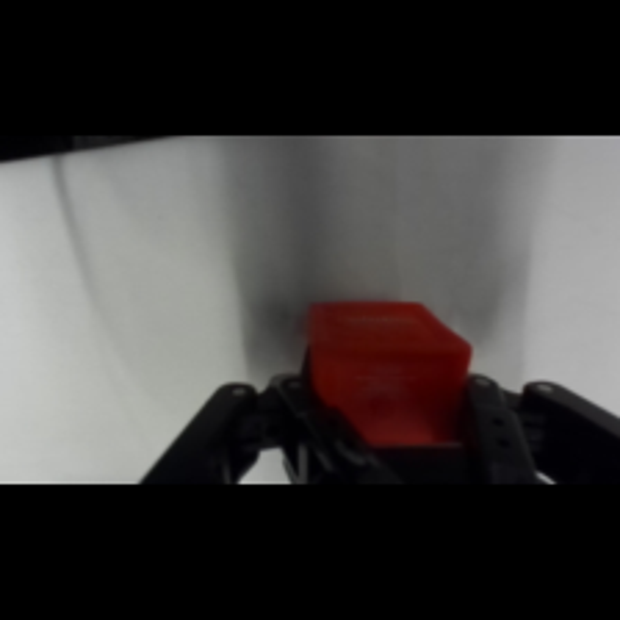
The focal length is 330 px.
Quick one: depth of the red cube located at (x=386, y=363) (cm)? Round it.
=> 11 cm.
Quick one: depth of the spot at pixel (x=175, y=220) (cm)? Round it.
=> 16 cm.
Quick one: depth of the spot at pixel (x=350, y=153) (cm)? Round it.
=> 15 cm.
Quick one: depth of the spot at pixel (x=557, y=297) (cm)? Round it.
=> 17 cm.
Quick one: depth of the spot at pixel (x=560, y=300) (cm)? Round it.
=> 17 cm.
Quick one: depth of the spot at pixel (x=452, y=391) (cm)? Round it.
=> 11 cm.
